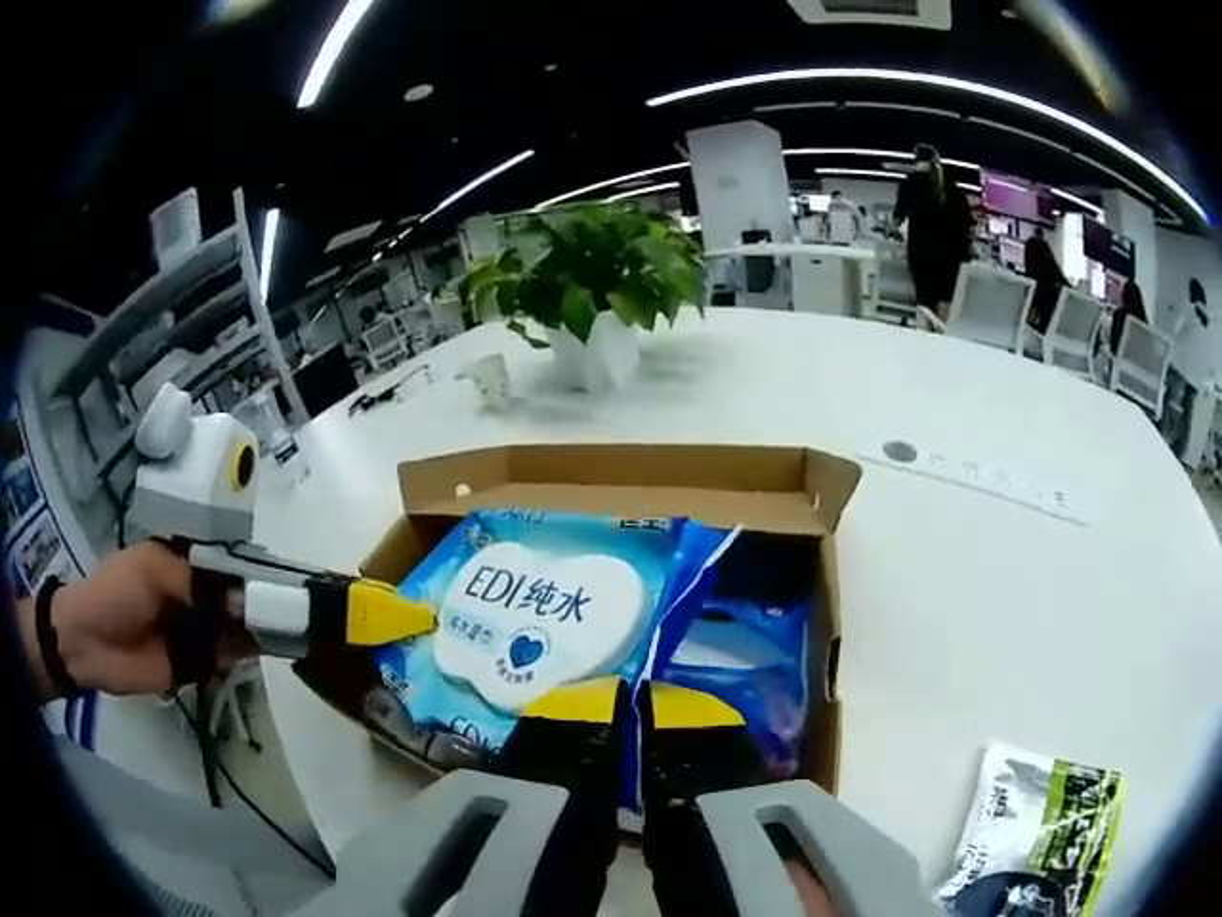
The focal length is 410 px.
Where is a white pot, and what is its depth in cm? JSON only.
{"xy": [600, 363], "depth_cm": 59.9}
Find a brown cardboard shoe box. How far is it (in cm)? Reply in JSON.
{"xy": [760, 488], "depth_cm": 33.7}
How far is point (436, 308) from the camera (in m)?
4.48
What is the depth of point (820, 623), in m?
0.16
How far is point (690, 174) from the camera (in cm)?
426.1
